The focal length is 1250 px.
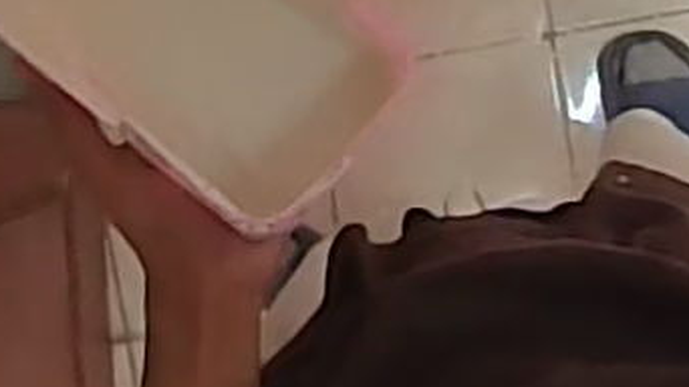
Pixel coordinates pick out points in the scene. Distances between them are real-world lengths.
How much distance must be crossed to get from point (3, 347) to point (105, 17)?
28.49 inches

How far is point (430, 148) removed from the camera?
1640 mm

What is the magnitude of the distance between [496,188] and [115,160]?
1113 millimetres

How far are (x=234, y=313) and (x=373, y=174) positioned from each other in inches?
43.07

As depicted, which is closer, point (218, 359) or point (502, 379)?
point (502, 379)

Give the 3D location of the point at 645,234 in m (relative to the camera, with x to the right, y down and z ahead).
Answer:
(0.137, 0.018, 0.594)

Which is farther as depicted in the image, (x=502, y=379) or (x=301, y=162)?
(x=301, y=162)

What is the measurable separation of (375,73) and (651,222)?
0.144 metres

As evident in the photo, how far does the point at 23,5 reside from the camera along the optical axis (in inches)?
22.14

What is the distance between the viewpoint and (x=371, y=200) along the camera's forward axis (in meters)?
1.674

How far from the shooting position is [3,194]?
124.5 centimetres

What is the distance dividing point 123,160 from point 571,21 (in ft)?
3.636

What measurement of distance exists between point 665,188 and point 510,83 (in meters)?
0.985

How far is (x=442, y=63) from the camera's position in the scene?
5.314 feet

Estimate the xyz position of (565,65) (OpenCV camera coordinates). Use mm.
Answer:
(272, -159, 1585)

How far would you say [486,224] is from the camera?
0.638 meters

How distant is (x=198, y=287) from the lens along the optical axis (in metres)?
0.566

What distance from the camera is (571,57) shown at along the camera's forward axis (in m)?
1.581

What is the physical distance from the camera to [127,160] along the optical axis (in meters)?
0.553

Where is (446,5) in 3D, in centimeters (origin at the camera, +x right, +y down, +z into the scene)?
(12.8, -23.9, 160.0)
